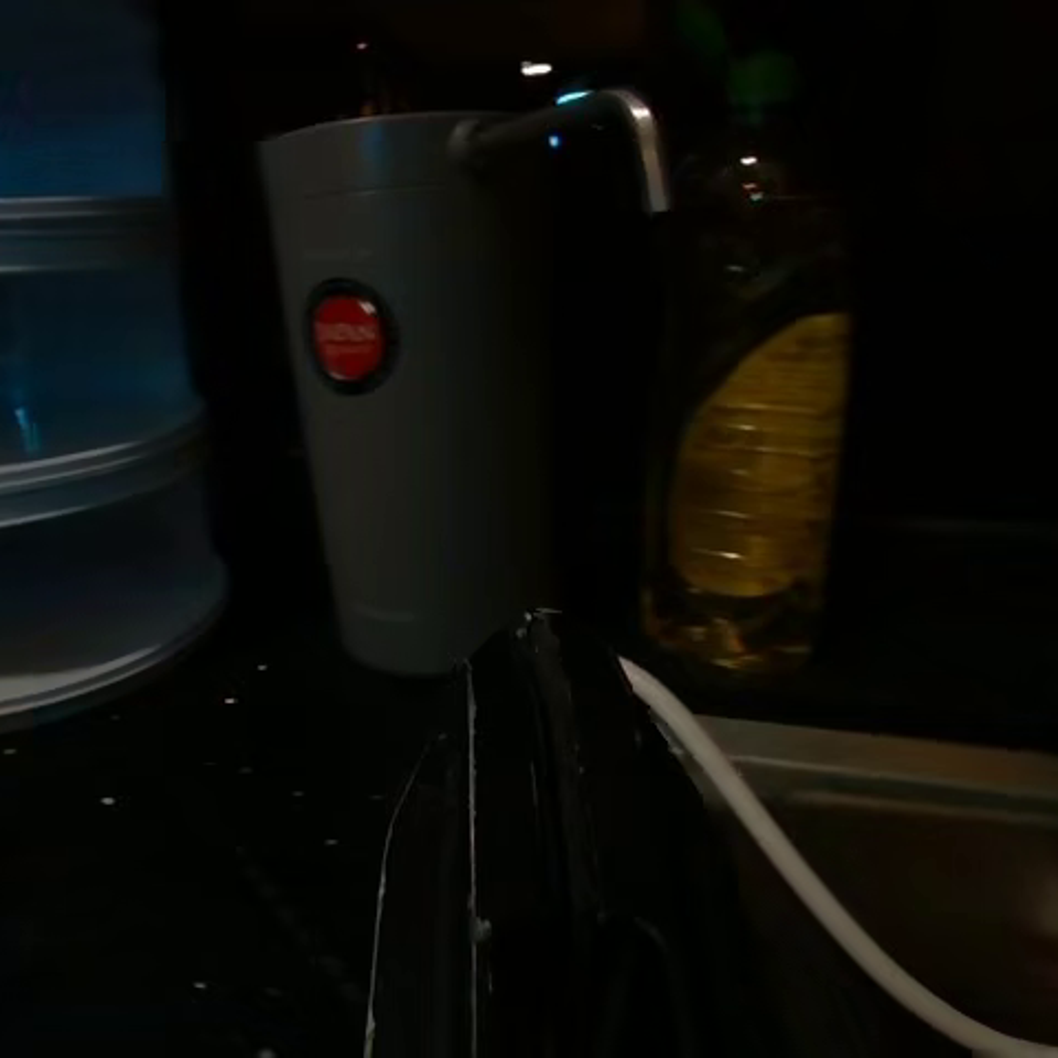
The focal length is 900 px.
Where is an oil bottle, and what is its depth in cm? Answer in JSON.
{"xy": [752, 391], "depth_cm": 39.7}
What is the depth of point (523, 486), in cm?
39.8
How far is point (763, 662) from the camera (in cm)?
41.9
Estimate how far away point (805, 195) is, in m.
0.358
